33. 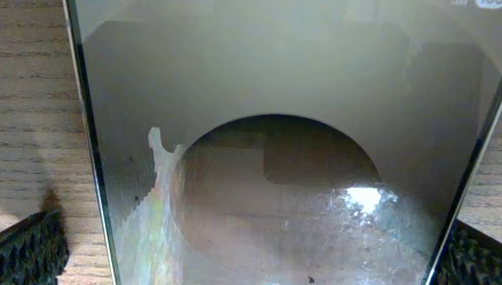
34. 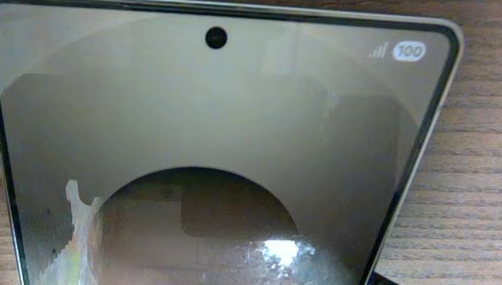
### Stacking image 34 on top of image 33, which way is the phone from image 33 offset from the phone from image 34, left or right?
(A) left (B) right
B

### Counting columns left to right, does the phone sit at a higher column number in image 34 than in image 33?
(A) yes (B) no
B

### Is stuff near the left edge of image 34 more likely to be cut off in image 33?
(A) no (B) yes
A

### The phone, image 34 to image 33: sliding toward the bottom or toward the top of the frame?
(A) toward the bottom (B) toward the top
B

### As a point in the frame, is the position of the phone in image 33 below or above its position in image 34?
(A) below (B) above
B

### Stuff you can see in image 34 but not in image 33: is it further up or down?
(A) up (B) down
A

